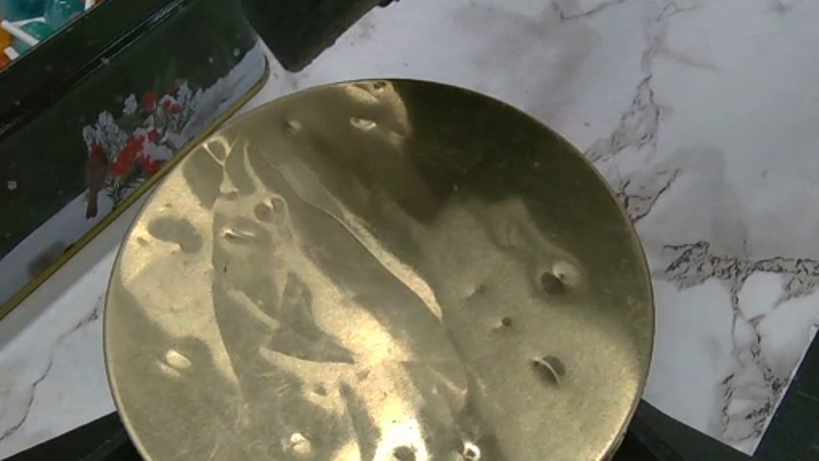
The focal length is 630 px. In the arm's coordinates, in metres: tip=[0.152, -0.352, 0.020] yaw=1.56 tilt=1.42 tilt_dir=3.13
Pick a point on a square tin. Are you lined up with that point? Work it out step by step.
Square tin: at (52, 179)
Where the gripper would land if lowered straight down: (396, 378)
Gap right in the picture ≈ -0.088 m
Gap up in the picture ≈ 0.048 m
Picture right, in the arm's axes = (cos(yaw), sin(yaw)) = (cos(1.56), sin(1.56)) = (0.011, 1.000)
Picture up, in the arm's axes = (-sin(yaw), cos(yaw)) = (-1.000, 0.011)
Move = gap right × picture right + gap up × picture up = -0.088 × (0.011, 1.000) + 0.048 × (-1.000, 0.011) = (-0.049, -0.087) m
Goal = tip + move = (0.152, -0.352) + (-0.049, -0.087) = (0.103, -0.439) m
Distance to move = √((-0.049)² + (-0.087)²) = 0.100 m
Lined up (within 0.02 m)? 0.100 ≥ 0.02, so no
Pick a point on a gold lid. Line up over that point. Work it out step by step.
Gold lid: at (379, 330)
Where the gripper would land if lowered straight down: (396, 378)
Gap right in the picture ≈ 0.000 m
Gap up in the picture ≈ -0.018 m (measured in the arm's xy plane; from this camera angle, the point appears above the landing spot)
Picture right, in the arm's axes = (cos(yaw), sin(yaw)) = (cos(1.56), sin(1.56)) = (0.011, 1.000)
Picture up, in the arm's axes = (-sin(yaw), cos(yaw)) = (-1.000, 0.011)
Move = gap right × picture right + gap up × picture up = 0.000 × (0.011, 1.000) + (-0.018) × (-1.000, 0.011) = (0.018, 0.000) m
Goal = tip + move = (0.152, -0.352) + (0.018, 0.000) = (0.170, -0.352) m
Distance to move = √(0.018² + 0.000²) = 0.018 m
Lined up to begin with (within 0.02 m)? 0.018 < 0.02, so yes
